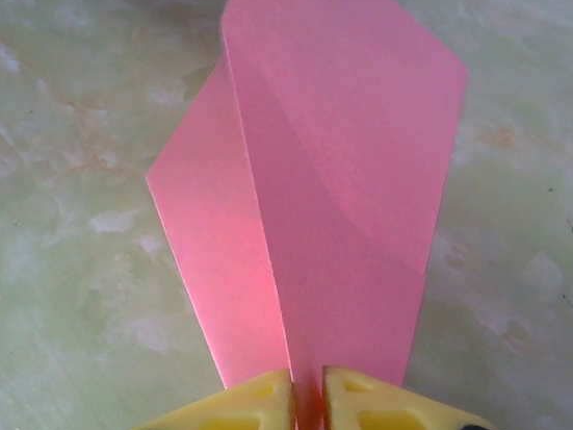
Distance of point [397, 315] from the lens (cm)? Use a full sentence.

The camera is separated from point [397, 315] by 12.4 centimeters.

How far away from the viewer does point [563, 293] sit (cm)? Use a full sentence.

The depth of point [563, 293] is 13.2 centimeters.

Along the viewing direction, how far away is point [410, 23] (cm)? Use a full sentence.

Looking through the camera, point [410, 23] is about 18.5 centimeters away.

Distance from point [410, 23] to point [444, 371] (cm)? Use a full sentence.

The actual distance between point [444, 371] and point [410, 23] is close to 15.0 centimeters.

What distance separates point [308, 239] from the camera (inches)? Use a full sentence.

The distance from the camera to point [308, 239] is 5.2 inches.

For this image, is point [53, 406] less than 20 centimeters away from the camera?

yes

